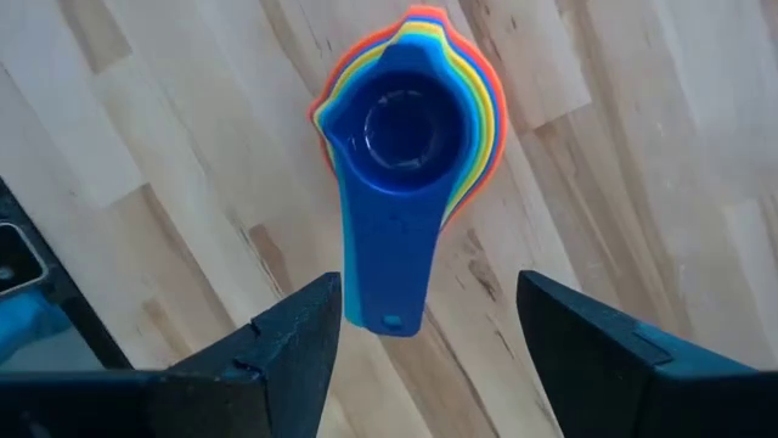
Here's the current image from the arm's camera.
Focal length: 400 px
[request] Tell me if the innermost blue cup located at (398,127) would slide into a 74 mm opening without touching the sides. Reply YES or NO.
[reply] YES.
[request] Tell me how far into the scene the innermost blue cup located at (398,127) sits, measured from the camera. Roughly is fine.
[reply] About 7 in.
